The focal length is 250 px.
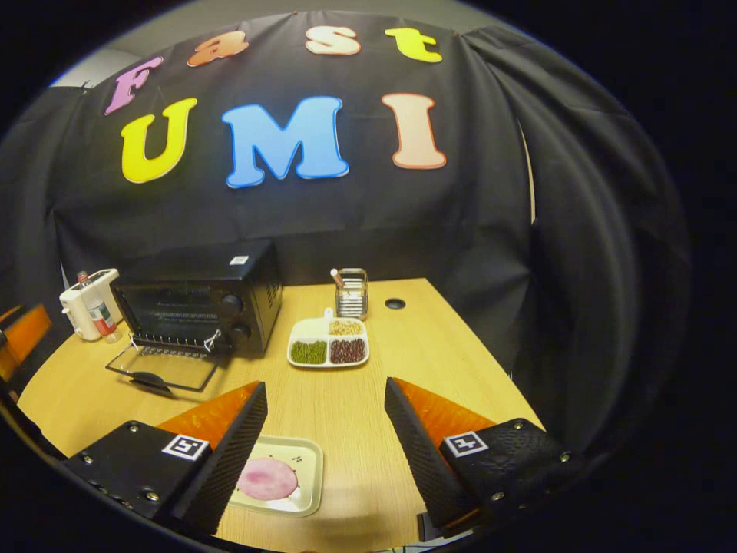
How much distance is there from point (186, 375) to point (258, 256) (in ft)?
1.000

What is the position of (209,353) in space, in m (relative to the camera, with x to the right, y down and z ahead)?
(-0.278, 0.160, 0.351)

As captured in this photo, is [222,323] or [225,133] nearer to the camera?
[222,323]

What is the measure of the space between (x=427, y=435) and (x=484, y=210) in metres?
0.709

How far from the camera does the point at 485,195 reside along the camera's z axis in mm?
627

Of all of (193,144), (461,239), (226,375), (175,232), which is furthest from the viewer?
(461,239)

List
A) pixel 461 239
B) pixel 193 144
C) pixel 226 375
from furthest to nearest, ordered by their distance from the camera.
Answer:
pixel 461 239 → pixel 193 144 → pixel 226 375

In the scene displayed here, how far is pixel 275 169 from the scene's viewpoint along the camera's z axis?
521mm

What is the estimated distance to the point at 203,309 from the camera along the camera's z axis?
17.37 inches

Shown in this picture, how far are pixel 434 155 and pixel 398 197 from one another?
180 mm

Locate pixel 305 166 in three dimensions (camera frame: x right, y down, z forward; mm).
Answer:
(-142, -311, 535)

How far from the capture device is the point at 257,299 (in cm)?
39.5

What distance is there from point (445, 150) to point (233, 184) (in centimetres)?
58.0

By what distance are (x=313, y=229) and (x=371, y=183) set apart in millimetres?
203

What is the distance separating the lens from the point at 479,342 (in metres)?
0.462

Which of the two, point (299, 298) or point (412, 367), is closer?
point (412, 367)

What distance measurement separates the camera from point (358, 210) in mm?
607

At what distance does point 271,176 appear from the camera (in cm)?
52.6

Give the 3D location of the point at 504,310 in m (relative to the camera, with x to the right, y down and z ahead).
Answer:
(0.474, 0.125, 0.739)

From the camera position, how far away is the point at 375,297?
0.651m

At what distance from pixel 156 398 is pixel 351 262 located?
58.9cm

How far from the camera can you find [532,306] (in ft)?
2.218

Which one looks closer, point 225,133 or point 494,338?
point 225,133
